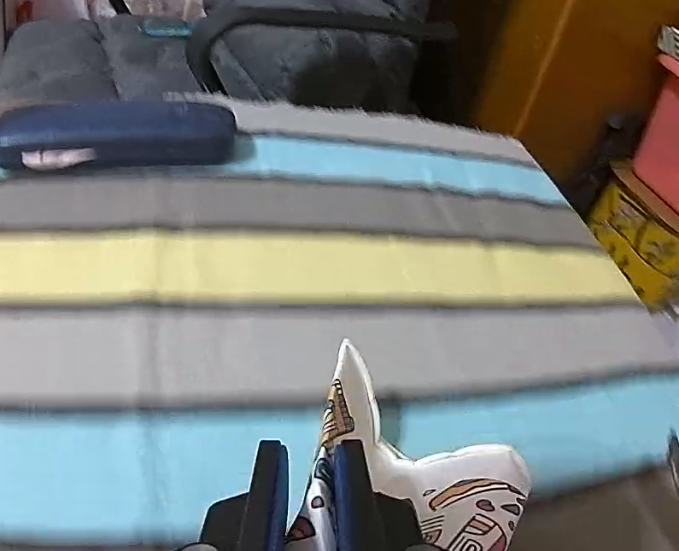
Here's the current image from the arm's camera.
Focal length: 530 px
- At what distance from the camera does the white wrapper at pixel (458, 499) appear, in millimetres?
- 130 mm
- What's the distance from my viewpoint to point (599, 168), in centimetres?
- 73.4 cm
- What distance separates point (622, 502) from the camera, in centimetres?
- 18.1 cm
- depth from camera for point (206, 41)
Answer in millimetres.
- 348 mm
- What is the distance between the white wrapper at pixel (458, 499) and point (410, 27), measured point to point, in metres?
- 0.448 m
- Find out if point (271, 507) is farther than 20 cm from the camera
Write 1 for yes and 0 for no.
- 0
